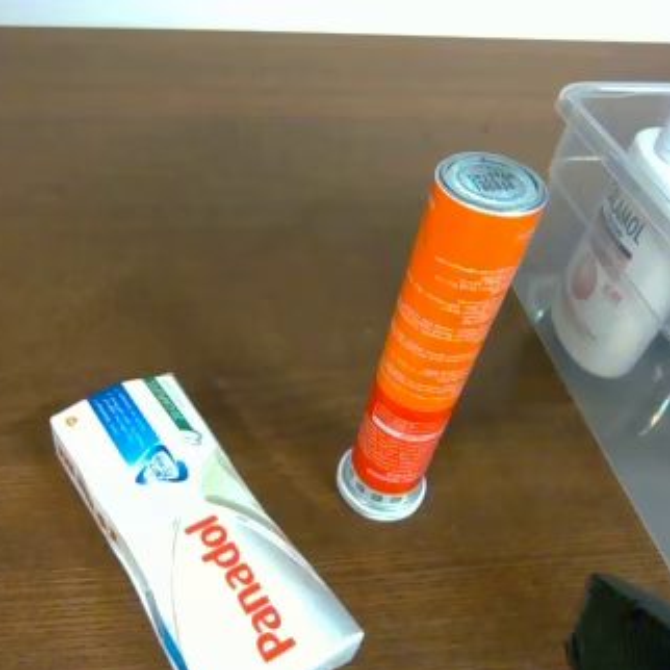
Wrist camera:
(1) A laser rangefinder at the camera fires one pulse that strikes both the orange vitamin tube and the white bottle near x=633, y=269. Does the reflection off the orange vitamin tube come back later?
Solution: no
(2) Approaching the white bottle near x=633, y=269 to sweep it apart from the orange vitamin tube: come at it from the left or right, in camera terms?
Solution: left
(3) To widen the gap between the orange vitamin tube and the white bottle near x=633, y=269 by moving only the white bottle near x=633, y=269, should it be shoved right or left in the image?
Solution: right
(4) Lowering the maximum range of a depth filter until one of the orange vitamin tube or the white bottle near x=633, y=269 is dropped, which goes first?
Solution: the white bottle
